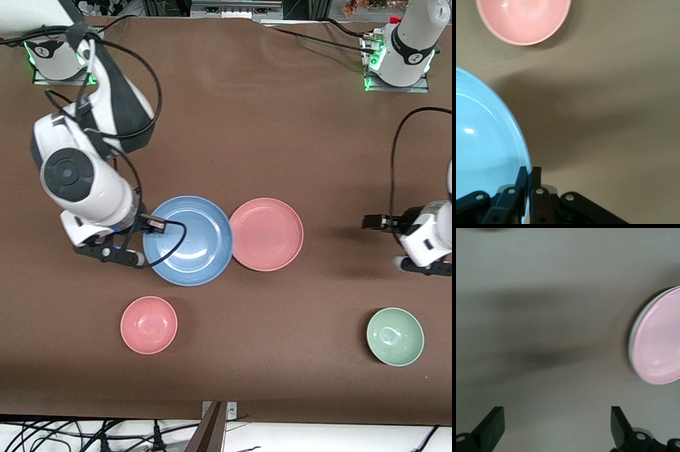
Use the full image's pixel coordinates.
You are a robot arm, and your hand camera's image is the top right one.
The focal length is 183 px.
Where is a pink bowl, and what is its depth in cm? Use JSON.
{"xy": [524, 19], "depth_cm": 30.1}
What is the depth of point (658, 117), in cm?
34.0
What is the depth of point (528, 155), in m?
0.151
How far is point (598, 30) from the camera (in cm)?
31.0
